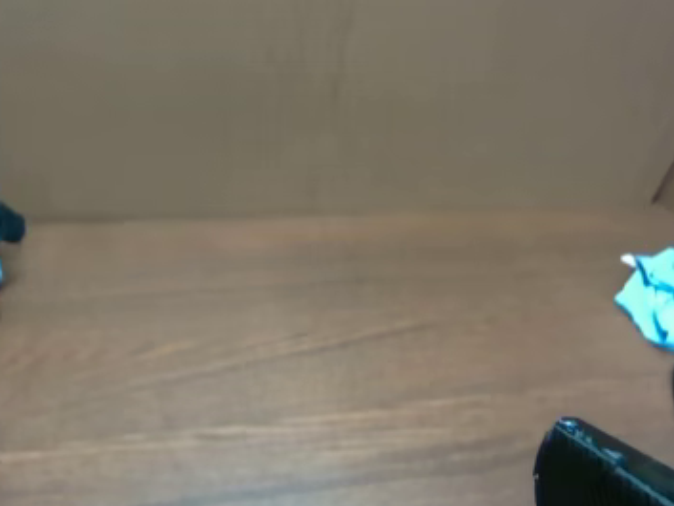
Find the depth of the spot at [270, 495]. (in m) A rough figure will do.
Roughly 0.57 m.
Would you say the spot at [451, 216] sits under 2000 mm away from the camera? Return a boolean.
True
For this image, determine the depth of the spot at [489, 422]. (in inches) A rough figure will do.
Roughly 28 in.
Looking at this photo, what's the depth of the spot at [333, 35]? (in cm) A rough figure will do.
Roughly 80 cm.
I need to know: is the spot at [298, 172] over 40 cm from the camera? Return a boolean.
True
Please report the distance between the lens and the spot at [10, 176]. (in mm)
Roughly 769 mm.
